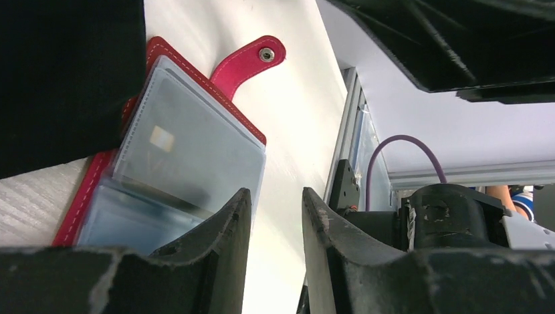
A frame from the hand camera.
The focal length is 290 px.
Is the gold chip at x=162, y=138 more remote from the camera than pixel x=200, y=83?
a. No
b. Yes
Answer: a
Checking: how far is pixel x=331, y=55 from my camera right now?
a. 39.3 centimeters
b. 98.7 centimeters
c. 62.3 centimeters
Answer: a
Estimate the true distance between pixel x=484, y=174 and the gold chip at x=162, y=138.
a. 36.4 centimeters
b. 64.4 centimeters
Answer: b
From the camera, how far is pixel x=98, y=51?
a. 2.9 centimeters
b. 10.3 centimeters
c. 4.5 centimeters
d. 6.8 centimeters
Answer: b
